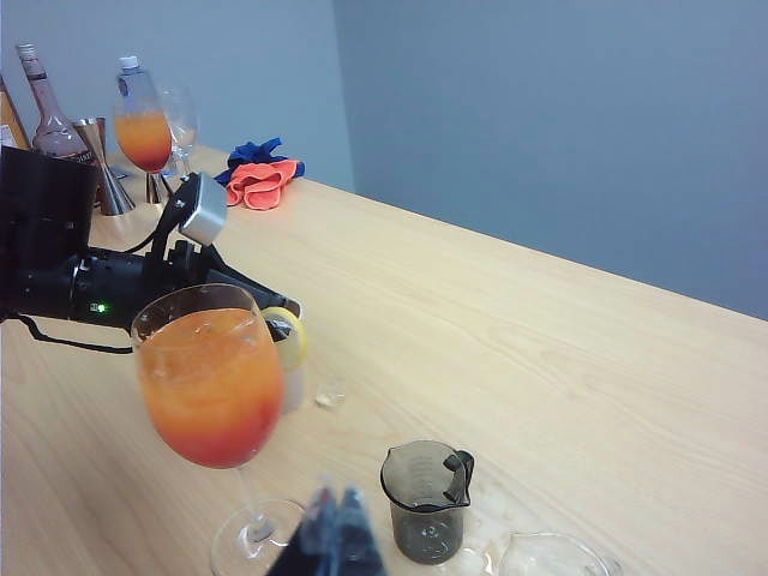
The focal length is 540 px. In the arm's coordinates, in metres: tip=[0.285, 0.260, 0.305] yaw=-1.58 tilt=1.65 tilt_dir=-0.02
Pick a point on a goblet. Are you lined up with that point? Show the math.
Goblet: at (213, 389)
Going straight down, the gripper lands: below the picture
Offset right in the picture ≈ -0.090 m
Offset up in the picture ≈ 0.156 m
Picture right, in the arm's axes = (cos(yaw), sin(yaw)) = (cos(-1.58), sin(-1.58)) = (-0.009, -1.000)
Picture up, in the arm's axes = (-sin(yaw), cos(yaw)) = (1.000, -0.009)
Move = offset right · picture right + offset up · picture up = -0.090 · (-0.009, -1.000) + 0.156 · (1.000, -0.009) = (0.157, 0.089) m
New position = tip + move = (0.285, 0.260) + (0.157, 0.089) = (0.442, 0.349) m
Distance to move = √(0.157² + 0.089²) = 0.180 m
Lined up (within 0.02 m)? 0.180 ≥ 0.02, so no
